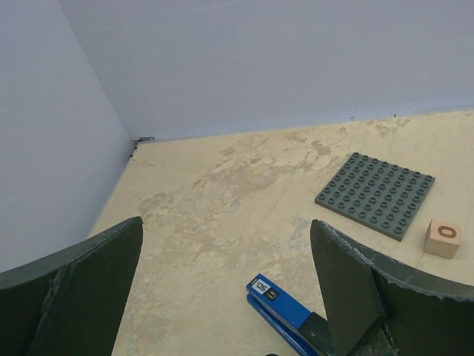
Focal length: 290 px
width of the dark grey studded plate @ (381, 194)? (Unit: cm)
12
